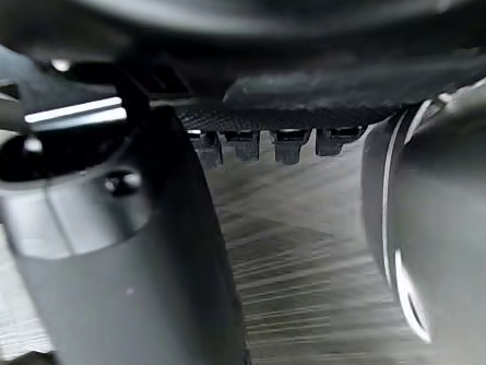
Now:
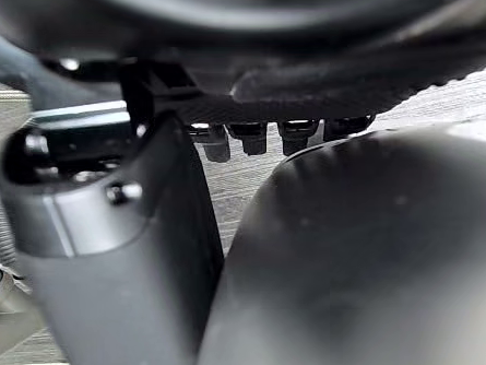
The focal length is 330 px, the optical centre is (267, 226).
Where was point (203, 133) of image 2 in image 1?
on the gripper
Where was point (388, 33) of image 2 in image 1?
on the gripper
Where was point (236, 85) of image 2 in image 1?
on the gripper
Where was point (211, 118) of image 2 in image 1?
on the gripper
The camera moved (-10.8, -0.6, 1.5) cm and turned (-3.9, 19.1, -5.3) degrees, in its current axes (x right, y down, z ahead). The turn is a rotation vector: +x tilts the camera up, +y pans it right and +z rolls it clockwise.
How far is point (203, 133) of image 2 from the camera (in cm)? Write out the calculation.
Match in image 1: it moves with the camera, so can't triangulate
Depth ≈ 11.6 cm
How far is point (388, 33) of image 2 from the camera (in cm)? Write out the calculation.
Match in image 1: it moves with the camera, so can't triangulate
Depth ≈ 4.4 cm
